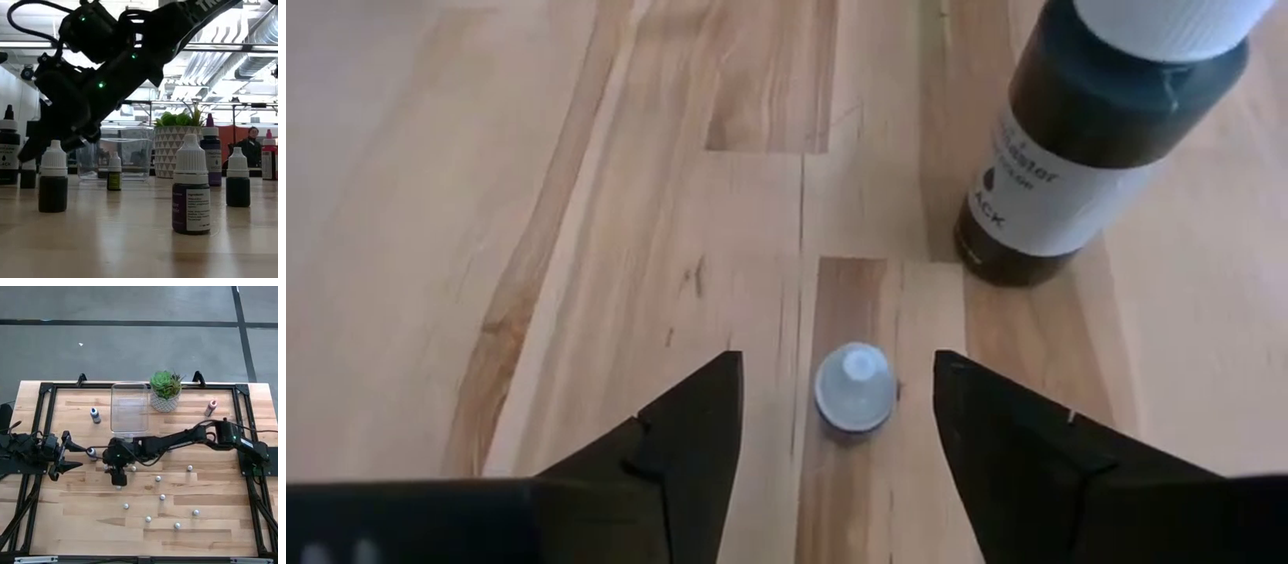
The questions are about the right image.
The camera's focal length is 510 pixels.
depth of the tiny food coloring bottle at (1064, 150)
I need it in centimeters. 10.0 cm
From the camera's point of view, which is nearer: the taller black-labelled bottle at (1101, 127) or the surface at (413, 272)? the taller black-labelled bottle at (1101, 127)
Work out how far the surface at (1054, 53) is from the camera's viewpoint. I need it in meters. 0.090 m
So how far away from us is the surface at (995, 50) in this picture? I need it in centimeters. 19.2 cm
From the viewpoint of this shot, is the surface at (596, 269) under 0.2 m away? yes
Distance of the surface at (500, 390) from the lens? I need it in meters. 0.148 m
